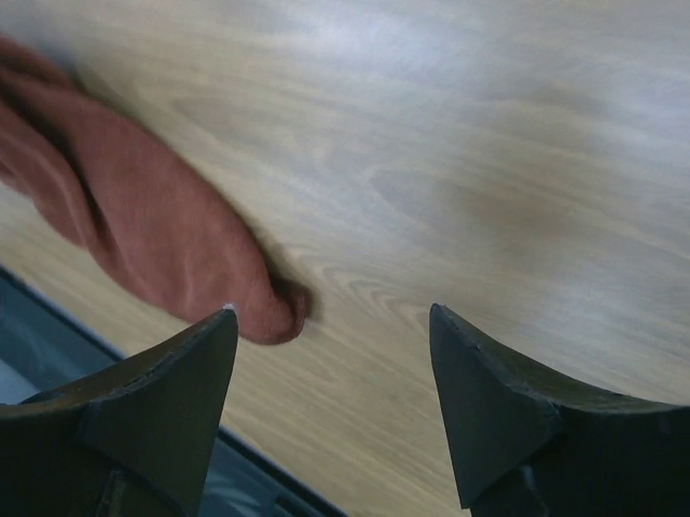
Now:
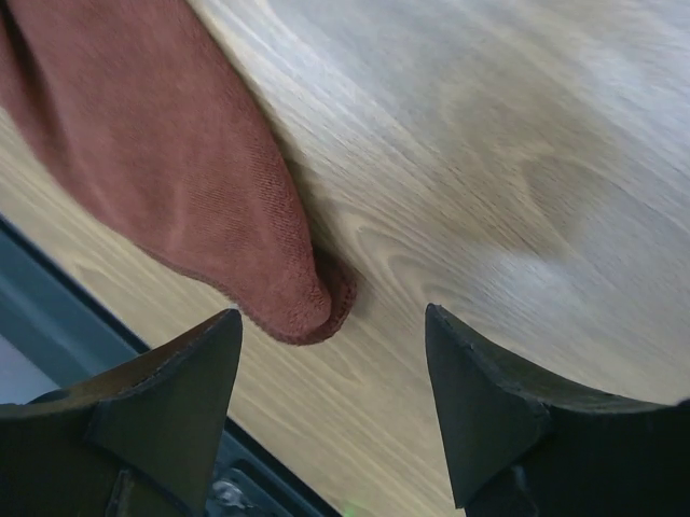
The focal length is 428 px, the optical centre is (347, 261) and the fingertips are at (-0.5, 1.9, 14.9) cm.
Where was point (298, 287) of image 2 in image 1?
[260, 299]
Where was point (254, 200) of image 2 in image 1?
[227, 253]
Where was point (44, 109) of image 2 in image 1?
[105, 238]
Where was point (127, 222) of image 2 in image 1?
[160, 297]
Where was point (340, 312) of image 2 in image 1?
[299, 318]
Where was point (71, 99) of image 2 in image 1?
[119, 226]
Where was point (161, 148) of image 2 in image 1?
[171, 240]
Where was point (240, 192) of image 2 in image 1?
[219, 251]
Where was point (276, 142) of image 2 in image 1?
[235, 214]
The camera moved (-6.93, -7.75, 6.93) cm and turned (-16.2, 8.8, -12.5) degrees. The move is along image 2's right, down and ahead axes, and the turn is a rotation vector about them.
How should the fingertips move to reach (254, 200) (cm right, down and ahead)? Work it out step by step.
Match in image 1: (227, 253)
Lens distortion: small
Without the rotation = (227, 253) rotated by (16.2, -8.8, 12.5) degrees = (162, 87)
Disparity in y = 87 - 200 = -113 px
Pixels from centre = 87 - 261 = -174 px
Depth = (focal length * move down - pixels from centre * move ahead) / disparity = (428 * (-7.75) - (-174) * 6.93) / (-113) = (-3317 - (-1205.82)) / (-113) = -2111.18 / (-113) = 18.7 cm
Right of the camera = (x - centre x) * depth / focal length = (254 - 347) * 18.7 / 428 = -4.1 cm
Down from the camera = (y - centre y) * depth / focal length = (200 - 261) * 18.7 / 428 = -2.7 cm
Offset = (right, down, depth) - fingertips = (-4.1, -2.7, 18.7) - (-0.5, 1.9, 14.9) = (-3.6, -4.6, 3.8) cm
Between the fingers? no
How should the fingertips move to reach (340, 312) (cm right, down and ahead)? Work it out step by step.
Match in image 1: (299, 318)
Lens distortion: small
Without the rotation = (299, 318) rotated by (16.2, -8.8, 12.5) degrees = (232, 177)
Disparity in y = 177 - 312 = -135 px
Pixels from centre = 177 - 261 = -84 px
Depth = (focal length * move down - pixels from centre * move ahead) / disparity = (428 * (-7.75) - (-84) * 6.93) / (-135) = (-3317 - (-582.12)) / (-135) = -2734.88 / (-135) = 20.3 cm
Right of the camera = (x - centre x) * depth / focal length = (340 - 347) * 20.3 / 428 = -0.3 cm
Down from the camera = (y - centre y) * depth / focal length = (312 - 261) * 20.3 / 428 = 2.4 cm
Offset = (right, down, depth) - fingertips = (-0.3, 2.4, 20.3) - (-0.5, 1.9, 14.9) = (0.2, 0.5, 5.4) cm
Between the fingers? no
